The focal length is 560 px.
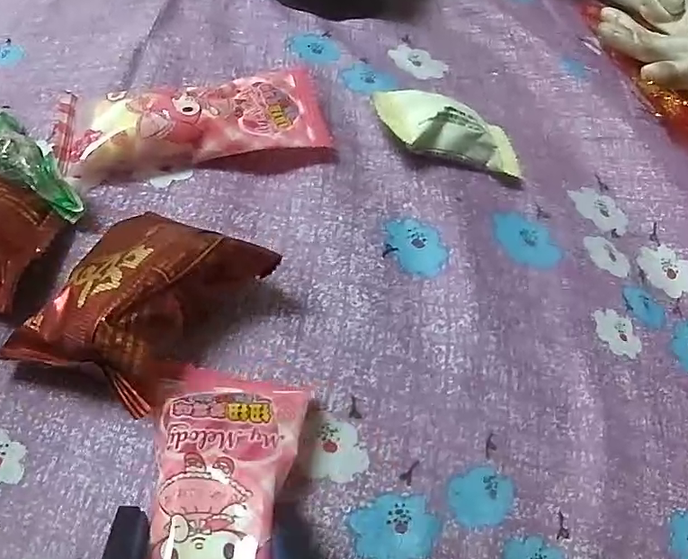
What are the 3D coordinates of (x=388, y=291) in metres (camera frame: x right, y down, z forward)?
(0.014, 0.003, 0.166)

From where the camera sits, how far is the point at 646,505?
0.14 metres

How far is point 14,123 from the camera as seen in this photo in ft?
0.58

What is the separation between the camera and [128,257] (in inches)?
5.09

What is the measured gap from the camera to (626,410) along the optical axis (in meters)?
0.16

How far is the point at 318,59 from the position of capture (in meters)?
0.23

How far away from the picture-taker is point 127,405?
0.13 metres

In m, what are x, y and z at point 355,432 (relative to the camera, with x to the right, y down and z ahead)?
(0.004, 0.038, 0.137)

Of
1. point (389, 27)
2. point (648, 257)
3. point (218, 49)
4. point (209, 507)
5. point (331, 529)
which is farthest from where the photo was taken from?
point (389, 27)

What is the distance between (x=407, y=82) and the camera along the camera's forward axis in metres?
0.23

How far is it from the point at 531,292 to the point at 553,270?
15mm

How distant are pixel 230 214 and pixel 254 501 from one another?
3.84 inches

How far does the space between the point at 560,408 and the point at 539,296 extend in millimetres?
39

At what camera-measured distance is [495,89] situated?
0.803ft

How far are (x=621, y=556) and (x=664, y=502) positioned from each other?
2.6 centimetres

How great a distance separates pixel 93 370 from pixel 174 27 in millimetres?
179

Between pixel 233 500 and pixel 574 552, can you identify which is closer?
pixel 233 500

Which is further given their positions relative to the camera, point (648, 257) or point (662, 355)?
point (648, 257)

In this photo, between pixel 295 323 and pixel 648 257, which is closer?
pixel 295 323

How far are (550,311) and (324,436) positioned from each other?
89 millimetres

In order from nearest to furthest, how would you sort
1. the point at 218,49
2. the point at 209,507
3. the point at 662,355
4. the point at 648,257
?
the point at 209,507
the point at 662,355
the point at 648,257
the point at 218,49

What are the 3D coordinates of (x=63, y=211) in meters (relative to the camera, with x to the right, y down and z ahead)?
(-0.085, -0.024, 0.155)

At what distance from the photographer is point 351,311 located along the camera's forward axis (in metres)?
0.16
